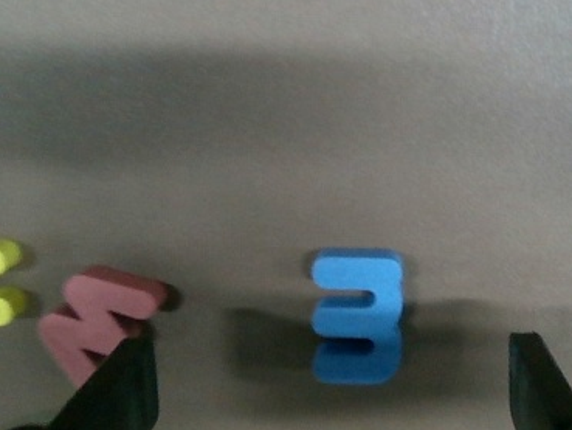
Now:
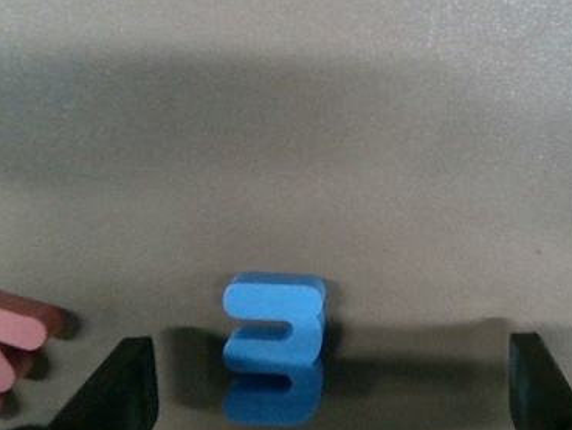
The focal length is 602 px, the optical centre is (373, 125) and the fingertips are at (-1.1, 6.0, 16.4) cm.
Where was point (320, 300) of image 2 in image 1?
[399, 272]
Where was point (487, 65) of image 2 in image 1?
[547, 55]
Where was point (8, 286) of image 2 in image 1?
[118, 263]
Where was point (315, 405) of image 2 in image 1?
[396, 365]
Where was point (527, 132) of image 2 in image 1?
out of view
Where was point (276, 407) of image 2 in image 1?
[361, 367]
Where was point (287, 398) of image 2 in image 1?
[370, 359]
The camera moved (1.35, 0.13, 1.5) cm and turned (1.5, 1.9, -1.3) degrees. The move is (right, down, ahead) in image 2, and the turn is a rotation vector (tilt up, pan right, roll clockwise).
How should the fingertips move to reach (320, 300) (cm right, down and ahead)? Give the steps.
Match in image 1: (399, 272)
Lens distortion: small
With the camera's turn undone = (399, 272) rotated by (-1.5, -1.9, 1.3) degrees = (376, 289)
Parallax in x = 376 - 320 = 56 px
Pixels from centre = 376 - 373 = 3 px
Depth = (focal length * move right - pixels from centre * move ahead) / parallax = (602 * 1.35 - 3 * 1.5) / 56 = (812.7 - 4.5) / 56 = 808.2 / 56 = 14.4 cm
Right of the camera = (x - centre x) * depth / focal length = (320 - 373) * 14.4 / 602 = -1.3 cm
Down from the camera = (y - centre y) * depth / focal length = (300 - 125) * 14.4 / 602 = 4.2 cm
From the fingertips = (right, down, depth) - fingertips = (-1.3, 4.2, 14.4) - (-1.1, 6.0, 16.4) = (-0.2, -1.8, -2.0) cm
Would closing now pinch that exact spot? no
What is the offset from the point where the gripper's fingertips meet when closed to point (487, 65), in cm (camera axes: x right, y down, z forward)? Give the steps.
Match in image 1: (547, 55)
Lens distortion: small
With the camera's turn undone = (547, 55) rotated by (-1.5, -1.9, 1.3) degrees = (526, 75)
Parallax in x = 526 - 487 = 39 px
Pixels from centre = 526 - 373 = 153 px
Depth = (focal length * move right - pixels from centre * move ahead) / parallax = (602 * 1.35 - 153 * 1.5) / 39 = (812.7 - 229.5) / 39 = 583.2 / 39 = 15.0 cm
Right of the camera = (x - centre x) * depth / focal length = (487 - 373) * 15.0 / 602 = 2.8 cm
Down from the camera = (y - centre y) * depth / focal length = (65 - 125) * 15.0 / 602 = -1.5 cm
From the fingertips = (right, down, depth) - fingertips = (2.8, -1.5, 15.0) - (-1.1, 6.0, 16.4) = (3.9, -7.5, -1.4) cm
Would closing now pinch that exact spot? no
